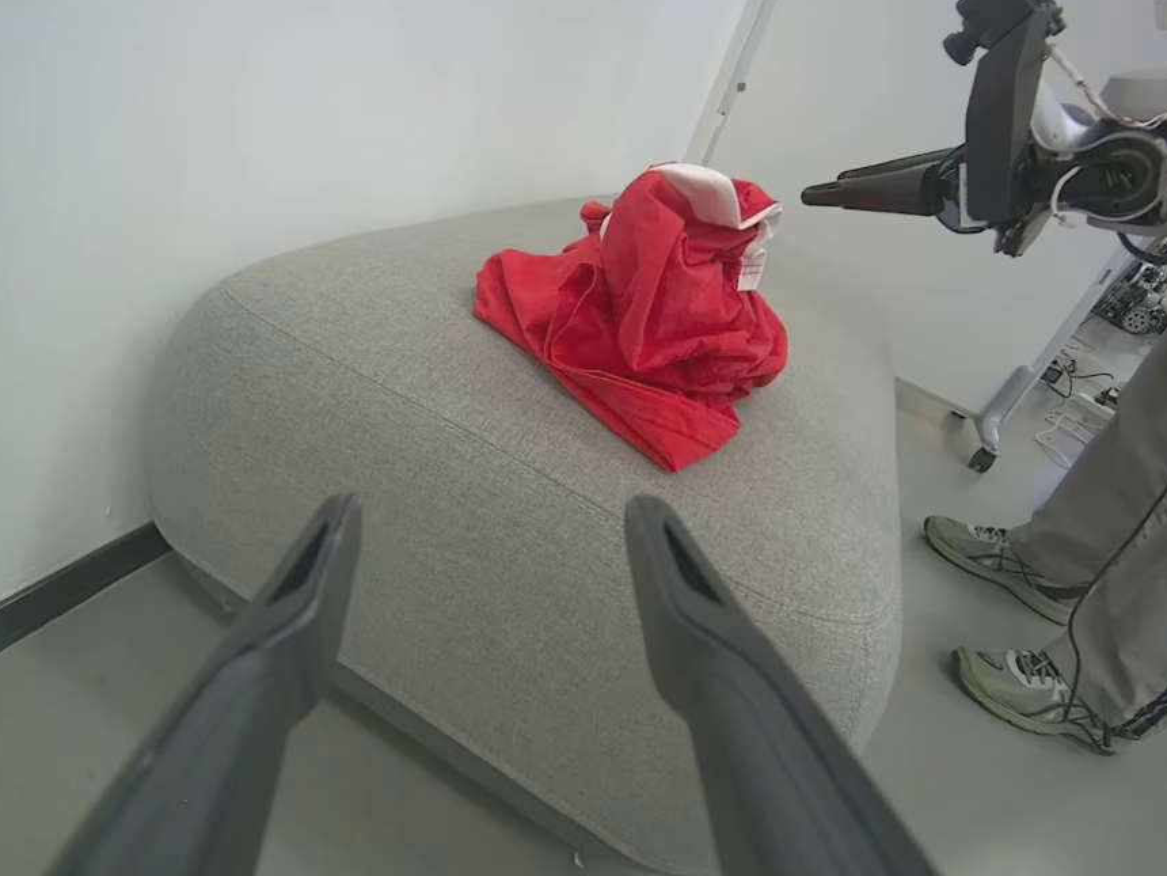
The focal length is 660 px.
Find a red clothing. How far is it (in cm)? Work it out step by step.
Position in the image: (638, 311)
Edge pixels: (572, 393), (749, 183)
Size in the image = sqrt((749 - 572)^2 + (393 - 183)^2) = 275 px
Physical size ≈ 17.1 cm
Distance = focal length * physical size / size in the image = 660 * 17.1 / 275 = 41.0 cm
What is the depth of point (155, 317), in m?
0.526
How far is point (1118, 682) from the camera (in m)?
0.790
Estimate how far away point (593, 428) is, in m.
0.425
